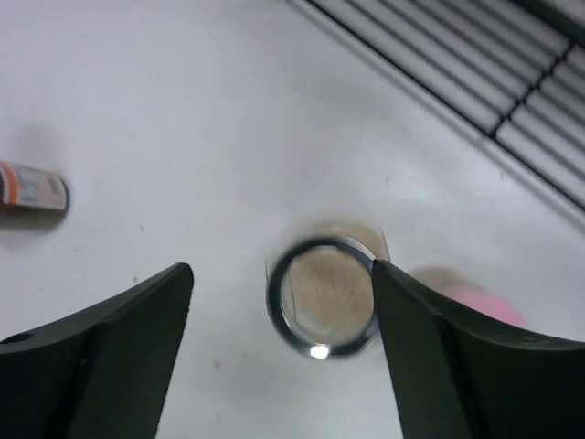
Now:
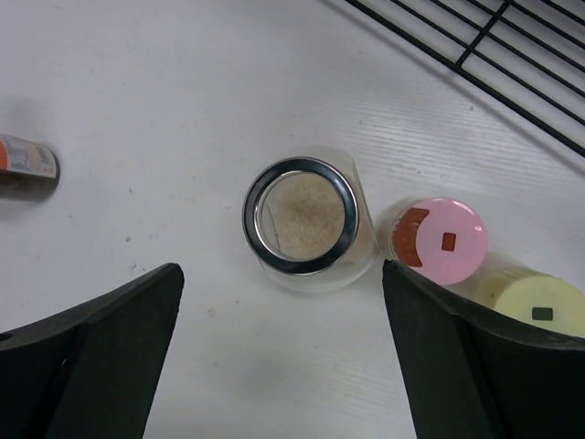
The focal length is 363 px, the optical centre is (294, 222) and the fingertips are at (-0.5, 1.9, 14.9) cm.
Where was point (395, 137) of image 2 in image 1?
[422, 200]
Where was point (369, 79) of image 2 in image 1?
[398, 137]
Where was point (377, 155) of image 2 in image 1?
[403, 218]
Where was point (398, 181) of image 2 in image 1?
[422, 246]
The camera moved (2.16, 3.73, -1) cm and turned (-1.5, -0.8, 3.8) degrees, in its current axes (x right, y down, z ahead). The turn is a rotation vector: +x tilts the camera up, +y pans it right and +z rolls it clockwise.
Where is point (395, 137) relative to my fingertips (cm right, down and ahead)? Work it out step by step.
Same point in image 1: (422, 200)
Lens distortion: small
Without the rotation = (422, 200) rotated by (1.5, 0.8, -3.8) degrees = (426, 182)
Disparity in y = 182 − 137 = 45 px
Pixels from centre = 182 − 222 = -40 px
Depth = (focal length × move down − pixels from centre × move ahead) / disparity = (363 × 3.73 − (-40) × (-1)) / 45 = (1353.99 − 40) / 45 = 1313.99 / 45 = 29.2 cm
Right of the camera = (x − centre x) × depth / focal length = (395 − 294) × 29.2 / 363 = 8.1 cm
Down from the camera = (y − centre y) × depth / focal length = (137 − 222) × 29.2 / 363 = -6.8 cm
Offset = (right, down, depth) − fingertips = (8.1, -6.8, 29.2) − (-0.5, 1.9, 14.9) = (8.6, -8.7, 14.3) cm
Between the fingers? no
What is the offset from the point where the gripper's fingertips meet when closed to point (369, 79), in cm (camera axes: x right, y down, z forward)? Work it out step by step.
Same point in image 1: (398, 137)
Lens distortion: small
Without the rotation = (398, 137) rotated by (1.5, 0.8, -3.8) degrees = (398, 120)
Disparity in y = 120 − 79 = 41 px
Pixels from centre = 120 − 222 = -102 px
Depth = (focal length × move down − pixels from centre × move ahead) / disparity = (363 × 3.73 − (-102) × (-1)) / 41 = (1353.99 − 102) / 41 = 1251.99 / 41 = 30.5 cm
Right of the camera = (x − centre x) × depth / focal length = (369 − 294) × 30.5 / 363 = 6.3 cm
Down from the camera = (y − centre y) × depth / focal length = (79 − 222) × 30.5 / 363 = -12.0 cm
Offset = (right, down, depth) − fingertips = (6.3, -12.0, 30.5) − (-0.5, 1.9, 14.9) = (6.8, -13.9, 15.6) cm
Between the fingers? no
